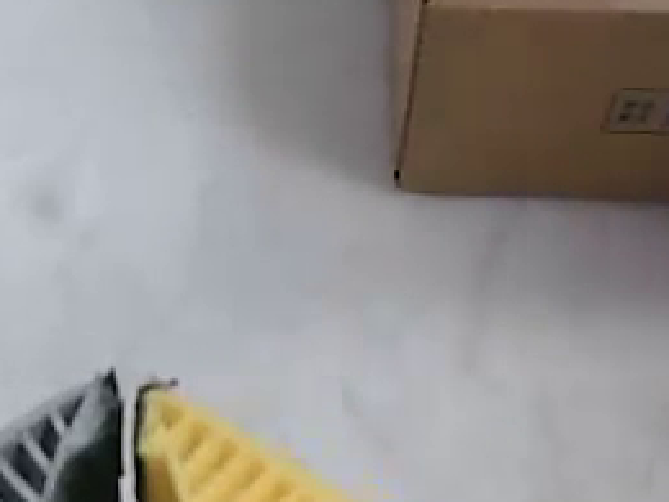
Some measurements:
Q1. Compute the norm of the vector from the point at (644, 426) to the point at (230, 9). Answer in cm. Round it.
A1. I get 13 cm.

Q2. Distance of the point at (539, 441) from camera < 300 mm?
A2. Yes.

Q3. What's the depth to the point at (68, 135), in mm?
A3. The depth is 242 mm.

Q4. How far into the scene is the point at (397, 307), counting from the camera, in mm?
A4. Close to 223 mm.

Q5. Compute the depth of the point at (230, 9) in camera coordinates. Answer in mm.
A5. 264 mm.

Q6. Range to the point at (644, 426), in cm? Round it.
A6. Close to 21 cm.

